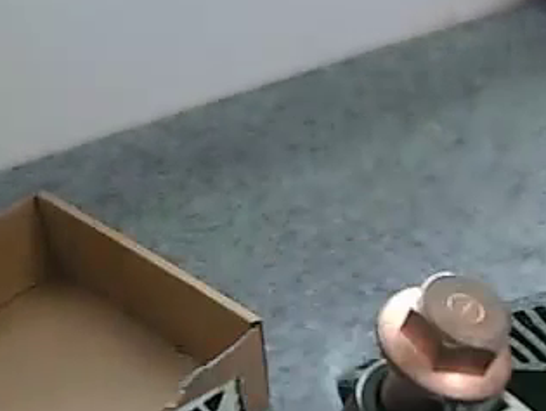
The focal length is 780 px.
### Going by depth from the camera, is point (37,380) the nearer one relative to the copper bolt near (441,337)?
No

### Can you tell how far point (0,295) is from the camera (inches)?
14.5 inches

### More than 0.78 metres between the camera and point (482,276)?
No

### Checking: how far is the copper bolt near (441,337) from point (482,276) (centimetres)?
26.9 centimetres

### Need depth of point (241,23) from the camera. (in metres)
0.555 metres

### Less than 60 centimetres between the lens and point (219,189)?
Yes

